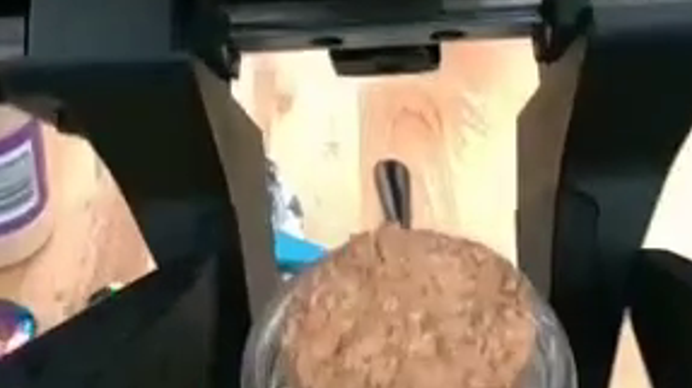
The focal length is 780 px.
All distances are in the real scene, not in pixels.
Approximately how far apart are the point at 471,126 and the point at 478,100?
0.027 m

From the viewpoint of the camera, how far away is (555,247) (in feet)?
0.365

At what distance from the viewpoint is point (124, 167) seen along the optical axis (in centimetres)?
11.1

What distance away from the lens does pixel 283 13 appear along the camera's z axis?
4.71 inches

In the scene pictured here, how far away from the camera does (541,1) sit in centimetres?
11.6

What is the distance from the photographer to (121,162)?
111mm

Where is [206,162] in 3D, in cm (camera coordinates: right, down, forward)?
(-2.0, -0.5, 11.1)

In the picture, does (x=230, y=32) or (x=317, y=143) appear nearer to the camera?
(x=230, y=32)

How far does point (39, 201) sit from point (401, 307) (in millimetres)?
250

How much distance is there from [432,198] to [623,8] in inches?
11.42

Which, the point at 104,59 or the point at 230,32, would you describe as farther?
the point at 230,32

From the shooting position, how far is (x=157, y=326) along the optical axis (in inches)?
3.26

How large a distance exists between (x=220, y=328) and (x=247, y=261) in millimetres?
11

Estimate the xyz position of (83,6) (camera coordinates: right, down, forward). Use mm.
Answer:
(-36, -25, 104)

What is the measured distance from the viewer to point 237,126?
12.1cm

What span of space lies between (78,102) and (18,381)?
46 millimetres

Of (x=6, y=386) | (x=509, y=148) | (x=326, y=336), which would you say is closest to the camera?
(x=6, y=386)

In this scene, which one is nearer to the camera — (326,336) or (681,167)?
(326,336)

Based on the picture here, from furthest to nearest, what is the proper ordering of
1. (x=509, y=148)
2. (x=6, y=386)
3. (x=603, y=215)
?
(x=509, y=148)
(x=603, y=215)
(x=6, y=386)

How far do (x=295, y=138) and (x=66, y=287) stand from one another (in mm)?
138

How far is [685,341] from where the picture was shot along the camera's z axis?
3.66 inches

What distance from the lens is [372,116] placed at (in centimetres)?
42.5

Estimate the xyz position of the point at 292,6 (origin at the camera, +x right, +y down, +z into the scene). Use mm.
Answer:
(-8, -29, 119)
